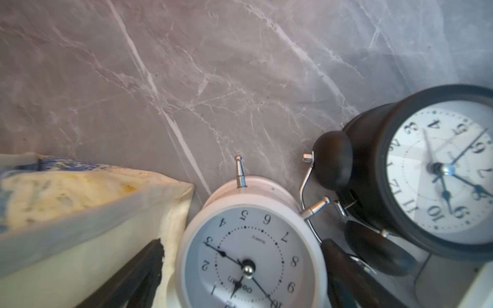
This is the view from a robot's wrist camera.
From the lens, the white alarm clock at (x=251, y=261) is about four inches away.
